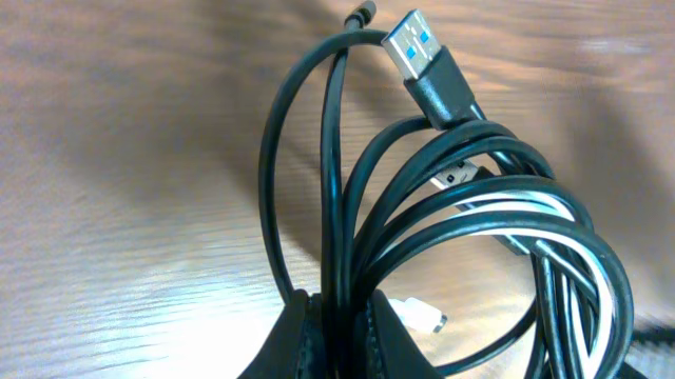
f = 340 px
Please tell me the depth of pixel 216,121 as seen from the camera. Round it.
About 19 cm.
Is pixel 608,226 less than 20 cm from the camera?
No.
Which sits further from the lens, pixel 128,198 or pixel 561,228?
Pixel 128,198.
